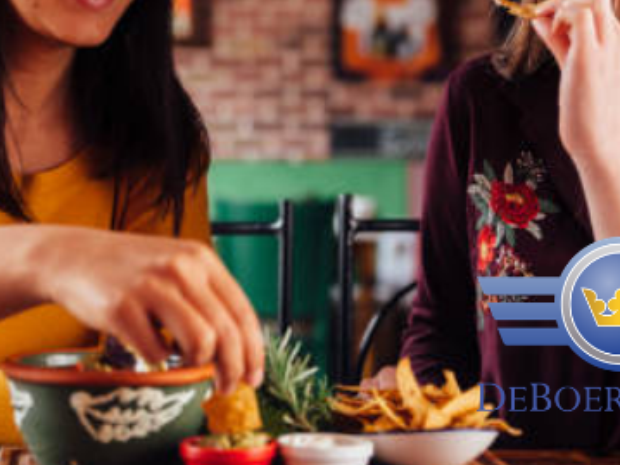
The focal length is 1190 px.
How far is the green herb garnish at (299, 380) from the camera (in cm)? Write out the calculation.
Endpoints: (288, 329), (288, 432)
Physical size ≈ 8.0 cm
Size in the image = 432 - 329 = 103 px
Depth = focal length · physical size / size in the image = 1190 · 8.0 / 103 = 92.4 cm
